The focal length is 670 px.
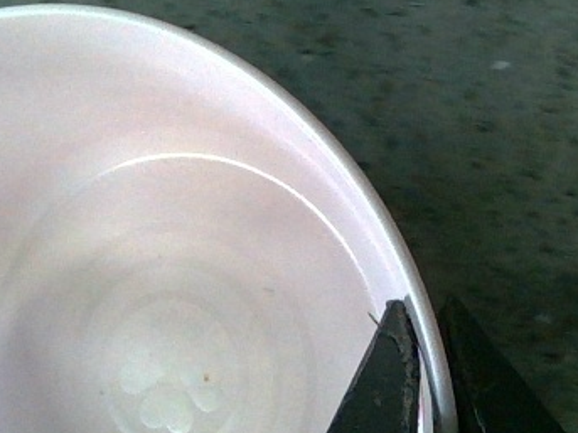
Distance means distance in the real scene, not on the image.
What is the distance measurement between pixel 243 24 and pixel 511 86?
0.216 ft

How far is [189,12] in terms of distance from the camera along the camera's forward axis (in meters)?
0.167

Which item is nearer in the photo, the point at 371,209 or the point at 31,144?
the point at 371,209

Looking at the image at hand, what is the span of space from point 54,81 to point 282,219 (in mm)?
48

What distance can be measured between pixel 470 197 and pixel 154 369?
0.238 ft

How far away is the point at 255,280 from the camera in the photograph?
0.443 feet

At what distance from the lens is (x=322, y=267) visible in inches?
5.19

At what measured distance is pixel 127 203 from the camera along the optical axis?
14.2 centimetres

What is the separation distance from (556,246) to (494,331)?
0.83 inches

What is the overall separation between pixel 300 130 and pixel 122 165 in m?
0.064

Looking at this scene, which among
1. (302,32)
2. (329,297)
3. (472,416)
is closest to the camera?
(472,416)

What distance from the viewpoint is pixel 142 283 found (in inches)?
5.56

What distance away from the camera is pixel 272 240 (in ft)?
0.442

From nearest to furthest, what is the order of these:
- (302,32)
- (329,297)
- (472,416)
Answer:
(472,416) < (329,297) < (302,32)

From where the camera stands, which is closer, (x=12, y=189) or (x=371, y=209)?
(x=371, y=209)

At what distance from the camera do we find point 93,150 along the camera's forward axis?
0.455 ft

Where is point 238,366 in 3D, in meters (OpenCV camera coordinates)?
(-0.009, 0.029, 0.134)

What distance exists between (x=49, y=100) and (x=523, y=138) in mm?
93

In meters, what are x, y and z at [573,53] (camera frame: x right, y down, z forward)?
(0.061, -0.035, 0.136)

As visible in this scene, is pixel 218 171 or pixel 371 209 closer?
pixel 371 209

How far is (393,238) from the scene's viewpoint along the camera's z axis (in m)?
0.083

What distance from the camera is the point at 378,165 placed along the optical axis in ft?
0.474

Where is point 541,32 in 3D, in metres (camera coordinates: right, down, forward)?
(0.055, -0.040, 0.139)
